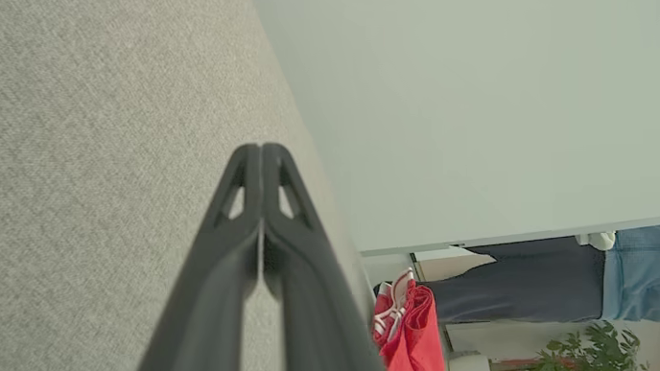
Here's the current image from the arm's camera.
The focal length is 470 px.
Distance from camera: which is greater, point <374, 52> or point <391, 192>? point <391, 192>
What's the z-distance of the potted plant from the camera? 426 centimeters
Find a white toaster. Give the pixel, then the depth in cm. not in view
How far from the camera would you say the garment at <413, 360> is? 59 centimeters
distance from point <345, 150> to point <120, 264>? 77 centimeters
